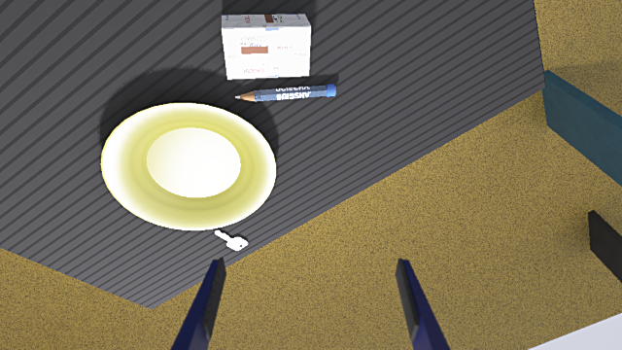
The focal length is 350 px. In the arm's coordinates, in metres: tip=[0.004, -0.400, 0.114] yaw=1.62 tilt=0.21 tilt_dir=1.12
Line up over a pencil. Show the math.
Pencil: at (290, 93)
Spot straight below the gripper: (270, 77)
Error right in the image ≈ 0.017 m
Error up in the image ≈ -0.026 m
Image right, in the arm's axes = (cos(yaw), sin(yaw)) = (cos(1.62), sin(1.62)) = (-0.049, 0.999)
Image up, in the arm's axes = (-sin(yaw), cos(yaw)) = (-0.999, -0.049)
Move = error right × image right + error up × image up = 0.017 × (-0.049, 0.999) + (-0.026) × (-0.999, -0.049) = (0.025, 0.018) m
New position = tip + move = (0.004, -0.400) + (0.025, 0.018) = (0.029, -0.382) m
Distance to move = √(0.025² + 0.018²) = 0.031 m
Lined up before the move (within 0.02 m)? 0.031 ≥ 0.02, so no
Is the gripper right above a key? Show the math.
Key: at (232, 241)
Spot straight below the gripper: (270, 77)
Error right in the image ≈ -0.059 m
Error up in the image ≈ -0.217 m
Image right, in the arm's axes = (cos(yaw), sin(yaw)) = (cos(1.62), sin(1.62)) = (-0.049, 0.999)
Image up, in the arm's axes = (-sin(yaw), cos(yaw)) = (-0.999, -0.049)
Move = error right × image right + error up × image up = -0.059 × (-0.049, 0.999) + (-0.217) × (-0.999, -0.049) = (0.220, -0.048) m
New position = tip + move = (0.004, -0.400) + (0.220, -0.048) = (0.224, -0.448) m
Distance to move = √(0.220² + (-0.048)²) = 0.225 m
Lined up (within 0.02 m)? 0.225 ≥ 0.02, so no
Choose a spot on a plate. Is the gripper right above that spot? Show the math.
Plate: at (188, 166)
Spot straight below the gripper: (270, 77)
Error right in the image ≈ -0.084 m
Error up in the image ≈ -0.096 m
Image right, in the arm's axes = (cos(yaw), sin(yaw)) = (cos(1.62), sin(1.62)) = (-0.049, 0.999)
Image up, in the arm's axes = (-sin(yaw), cos(yaw)) = (-0.999, -0.049)
Move = error right × image right + error up × image up = -0.084 × (-0.049, 0.999) + (-0.096) × (-0.999, -0.049) = (0.100, -0.079) m
New position = tip + move = (0.004, -0.400) + (0.100, -0.079) = (0.104, -0.479) m
Distance to move = √(0.100² + (-0.079)²) = 0.127 m
Lined up (within 0.02 m)? 0.127 ≥ 0.02, so no
